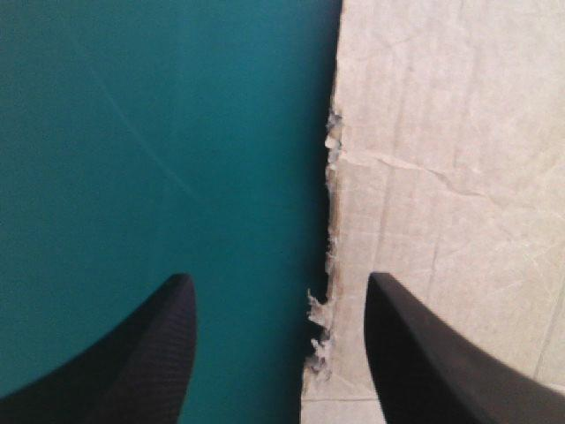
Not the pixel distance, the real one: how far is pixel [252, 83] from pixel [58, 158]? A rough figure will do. About 9 centimetres apart.
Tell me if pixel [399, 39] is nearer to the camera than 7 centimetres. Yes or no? no
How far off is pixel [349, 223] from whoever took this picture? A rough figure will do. About 17 centimetres.
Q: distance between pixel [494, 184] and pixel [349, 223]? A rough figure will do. Best guess: 5 centimetres.
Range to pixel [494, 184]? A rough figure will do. It's 16 centimetres away.
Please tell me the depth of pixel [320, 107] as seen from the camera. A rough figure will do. Depth: 17 centimetres.
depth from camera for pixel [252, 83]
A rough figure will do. Roughly 17 centimetres.
